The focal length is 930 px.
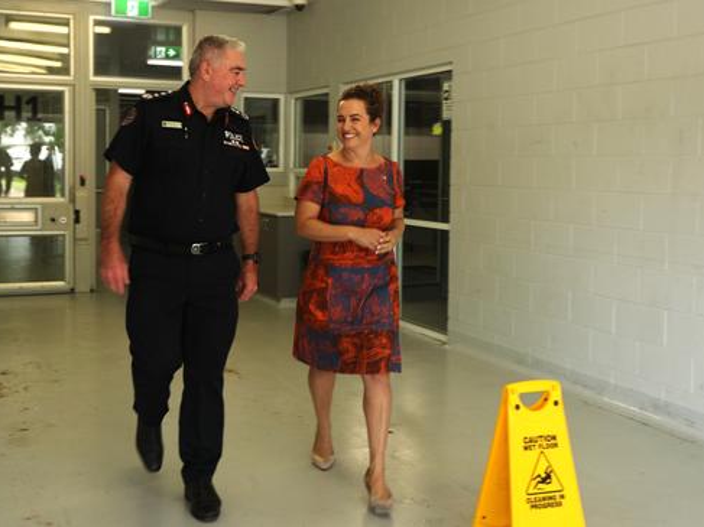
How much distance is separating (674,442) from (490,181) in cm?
233

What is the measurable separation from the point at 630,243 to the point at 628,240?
27 millimetres

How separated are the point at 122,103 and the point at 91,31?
17.1ft

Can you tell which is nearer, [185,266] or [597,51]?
[185,266]

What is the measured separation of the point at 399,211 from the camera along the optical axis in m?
3.68

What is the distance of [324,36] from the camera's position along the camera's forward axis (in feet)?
28.9

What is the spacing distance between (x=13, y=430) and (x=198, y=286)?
1.70m

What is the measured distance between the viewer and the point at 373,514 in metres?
3.43

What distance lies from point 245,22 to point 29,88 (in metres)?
2.26

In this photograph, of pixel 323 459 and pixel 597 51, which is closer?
pixel 323 459

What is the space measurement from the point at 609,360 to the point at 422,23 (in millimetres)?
3076

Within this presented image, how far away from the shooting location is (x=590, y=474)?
13.0 feet

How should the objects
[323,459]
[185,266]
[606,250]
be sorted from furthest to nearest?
1. [606,250]
2. [323,459]
3. [185,266]

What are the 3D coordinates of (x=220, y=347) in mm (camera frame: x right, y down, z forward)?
(-476, 304, 3365)

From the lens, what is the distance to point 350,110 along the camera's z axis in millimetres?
3542

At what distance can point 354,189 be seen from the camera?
3550mm

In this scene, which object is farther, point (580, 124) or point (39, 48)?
point (39, 48)

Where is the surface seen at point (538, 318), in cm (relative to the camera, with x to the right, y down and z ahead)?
(114, 34, 578)

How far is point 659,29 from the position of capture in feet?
15.7

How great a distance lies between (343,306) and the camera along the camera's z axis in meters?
3.52

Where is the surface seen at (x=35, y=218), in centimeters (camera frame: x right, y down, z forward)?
(-309, -44, 900)

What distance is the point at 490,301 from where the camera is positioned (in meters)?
6.27

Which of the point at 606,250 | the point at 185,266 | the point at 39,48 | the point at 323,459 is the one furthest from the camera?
the point at 39,48
